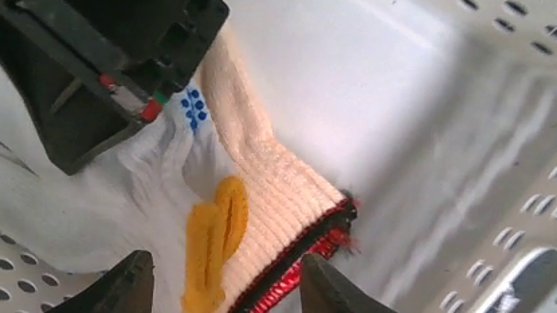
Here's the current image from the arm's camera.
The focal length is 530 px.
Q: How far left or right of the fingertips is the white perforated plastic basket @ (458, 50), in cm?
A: right: 9.1
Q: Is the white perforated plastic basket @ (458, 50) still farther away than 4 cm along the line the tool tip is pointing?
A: Yes
